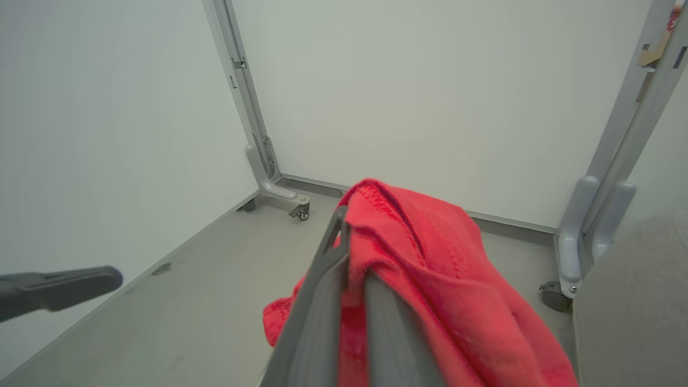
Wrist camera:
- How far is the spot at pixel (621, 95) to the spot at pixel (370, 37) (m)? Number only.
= 0.530
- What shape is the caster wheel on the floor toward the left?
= Round
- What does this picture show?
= A gray gripper holds a crumpled red cloth above a gray floor, with white panels on wheeled frames behind it.
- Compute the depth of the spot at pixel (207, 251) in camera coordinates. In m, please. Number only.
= 0.867
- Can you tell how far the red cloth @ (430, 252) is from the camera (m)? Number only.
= 0.082
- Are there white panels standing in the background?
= Yes, white panels stand in the background.
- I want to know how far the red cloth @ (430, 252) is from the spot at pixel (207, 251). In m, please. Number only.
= 0.934
